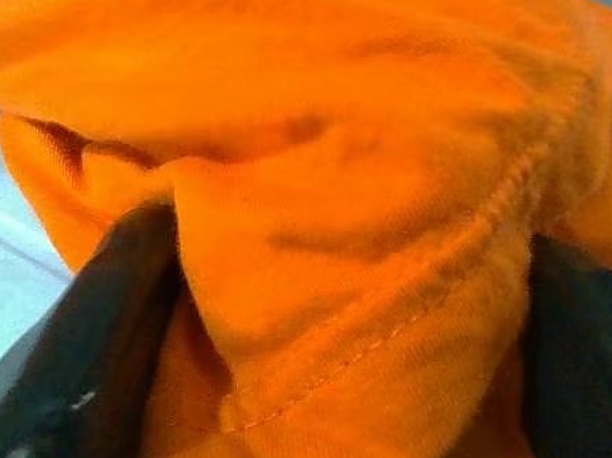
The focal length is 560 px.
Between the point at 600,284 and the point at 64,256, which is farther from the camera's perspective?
the point at 64,256

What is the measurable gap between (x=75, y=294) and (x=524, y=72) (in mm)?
68

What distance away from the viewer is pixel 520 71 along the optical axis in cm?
7.8

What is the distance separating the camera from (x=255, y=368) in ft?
0.241

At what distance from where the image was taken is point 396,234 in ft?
0.231

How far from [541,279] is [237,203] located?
0.043 m

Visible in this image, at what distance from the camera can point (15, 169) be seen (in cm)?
11.6

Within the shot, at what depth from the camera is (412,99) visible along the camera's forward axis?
0.074 metres

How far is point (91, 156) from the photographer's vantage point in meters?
0.102

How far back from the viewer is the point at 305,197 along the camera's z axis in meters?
0.074

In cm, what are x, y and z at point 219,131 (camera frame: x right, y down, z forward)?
(-1.3, -1.5, 8.2)

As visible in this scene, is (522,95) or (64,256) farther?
(64,256)

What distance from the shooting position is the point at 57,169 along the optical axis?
111 millimetres

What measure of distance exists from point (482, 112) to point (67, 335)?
59 mm

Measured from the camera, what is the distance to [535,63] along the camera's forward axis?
8.0 cm

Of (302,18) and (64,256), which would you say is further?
(64,256)

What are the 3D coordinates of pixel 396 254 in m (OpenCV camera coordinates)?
(0.012, 0.003, 0.071)

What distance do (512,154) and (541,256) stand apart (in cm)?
1.5

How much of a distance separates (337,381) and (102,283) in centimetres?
3.2

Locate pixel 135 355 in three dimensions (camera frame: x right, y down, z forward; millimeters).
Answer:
(-21, 16, 68)
